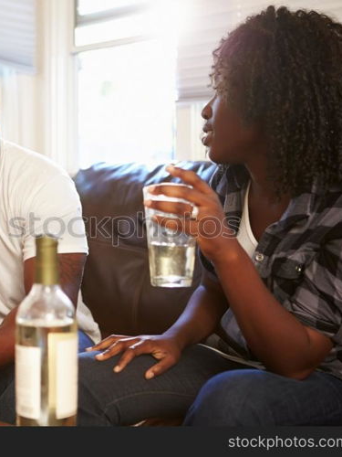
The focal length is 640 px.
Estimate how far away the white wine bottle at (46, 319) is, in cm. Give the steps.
Endpoints: (46, 235), (46, 425)
Physical size ~ 23.5 cm
Size in the image = 425 - 235 = 190 px
Depth = focal length * physical size / size in the image = 640 * 23.5 / 190 = 79.2 cm
